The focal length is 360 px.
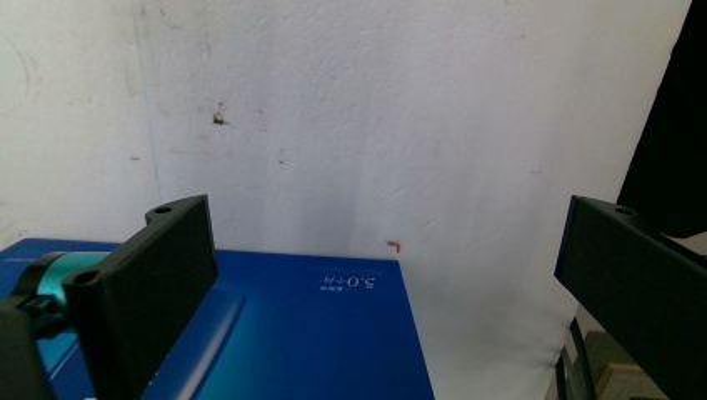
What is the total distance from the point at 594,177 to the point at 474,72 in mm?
108

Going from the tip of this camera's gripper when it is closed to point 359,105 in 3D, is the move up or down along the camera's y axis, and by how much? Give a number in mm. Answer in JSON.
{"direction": "up", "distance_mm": 62}

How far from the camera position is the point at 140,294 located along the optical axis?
0.219 ft

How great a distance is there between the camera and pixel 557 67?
0.680 ft

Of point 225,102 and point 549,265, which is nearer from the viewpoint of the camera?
point 225,102

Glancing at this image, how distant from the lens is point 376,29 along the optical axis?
19.5cm

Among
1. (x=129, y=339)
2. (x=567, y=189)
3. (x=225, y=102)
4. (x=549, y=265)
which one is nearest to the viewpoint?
(x=129, y=339)

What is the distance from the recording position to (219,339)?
169mm

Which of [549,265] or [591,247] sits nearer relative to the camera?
[591,247]

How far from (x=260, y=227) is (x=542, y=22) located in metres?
0.205

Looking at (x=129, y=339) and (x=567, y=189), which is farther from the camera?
(x=567, y=189)

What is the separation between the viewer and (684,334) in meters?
0.064

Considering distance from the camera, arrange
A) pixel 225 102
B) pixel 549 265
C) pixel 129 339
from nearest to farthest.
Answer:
pixel 129 339
pixel 225 102
pixel 549 265

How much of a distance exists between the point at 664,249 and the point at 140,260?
9.8 cm

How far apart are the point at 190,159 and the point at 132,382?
0.174 m

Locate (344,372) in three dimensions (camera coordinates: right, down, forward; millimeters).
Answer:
(-4, 76, 159)

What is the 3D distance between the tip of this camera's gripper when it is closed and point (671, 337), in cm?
7.0

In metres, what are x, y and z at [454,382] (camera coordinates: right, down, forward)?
(0.083, 0.150, 0.296)

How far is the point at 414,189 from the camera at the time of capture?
0.757ft

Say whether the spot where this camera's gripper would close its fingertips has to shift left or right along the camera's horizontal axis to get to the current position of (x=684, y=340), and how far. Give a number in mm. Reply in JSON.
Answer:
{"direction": "right", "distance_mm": 49}

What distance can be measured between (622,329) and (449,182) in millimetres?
158

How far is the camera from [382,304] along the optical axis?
20.3 cm

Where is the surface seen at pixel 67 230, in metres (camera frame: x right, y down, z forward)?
(-0.184, 0.020, 0.230)

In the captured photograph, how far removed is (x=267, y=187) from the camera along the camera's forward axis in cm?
22.6

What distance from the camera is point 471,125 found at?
8.56 inches

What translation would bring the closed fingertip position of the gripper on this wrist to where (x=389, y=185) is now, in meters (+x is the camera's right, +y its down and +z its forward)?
(0.013, -0.016, 0.115)

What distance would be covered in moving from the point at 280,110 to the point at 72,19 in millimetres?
115
